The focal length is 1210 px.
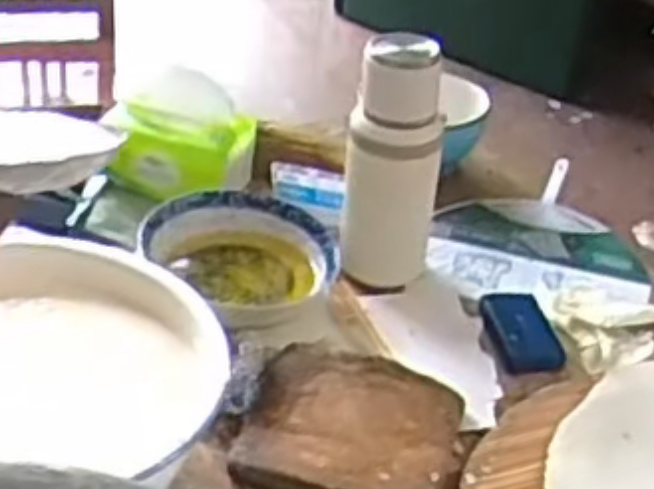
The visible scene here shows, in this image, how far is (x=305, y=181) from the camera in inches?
44.79

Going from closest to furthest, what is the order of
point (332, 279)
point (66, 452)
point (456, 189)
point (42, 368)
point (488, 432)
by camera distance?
point (66, 452)
point (42, 368)
point (488, 432)
point (332, 279)
point (456, 189)

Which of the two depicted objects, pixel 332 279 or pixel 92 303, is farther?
pixel 332 279

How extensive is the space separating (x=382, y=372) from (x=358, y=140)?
218mm

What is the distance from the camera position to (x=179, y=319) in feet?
2.772

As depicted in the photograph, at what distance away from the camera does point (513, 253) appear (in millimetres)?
1166

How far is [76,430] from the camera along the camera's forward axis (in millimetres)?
777

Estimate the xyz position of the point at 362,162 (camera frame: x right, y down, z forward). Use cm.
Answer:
(3.1, -7.2, 105.8)

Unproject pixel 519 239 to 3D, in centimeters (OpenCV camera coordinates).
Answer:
(18.8, -0.5, 118.6)

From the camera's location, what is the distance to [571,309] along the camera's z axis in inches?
42.76

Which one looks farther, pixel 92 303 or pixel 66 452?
pixel 92 303

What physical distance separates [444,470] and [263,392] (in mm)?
153

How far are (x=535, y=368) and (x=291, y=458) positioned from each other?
242 millimetres

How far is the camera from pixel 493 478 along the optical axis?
34.60 inches

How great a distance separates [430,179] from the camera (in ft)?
3.481

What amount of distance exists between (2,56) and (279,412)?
50.89 inches

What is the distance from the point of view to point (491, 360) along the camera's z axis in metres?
0.996

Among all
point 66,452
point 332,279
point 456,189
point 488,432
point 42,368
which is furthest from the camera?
point 456,189

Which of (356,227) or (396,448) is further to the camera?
(356,227)

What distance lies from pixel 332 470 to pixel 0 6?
1.360m

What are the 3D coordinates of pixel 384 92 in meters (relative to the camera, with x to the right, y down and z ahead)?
(0.048, -0.128, 1.024)

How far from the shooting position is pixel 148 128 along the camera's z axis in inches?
45.72

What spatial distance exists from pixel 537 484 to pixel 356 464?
13.4cm
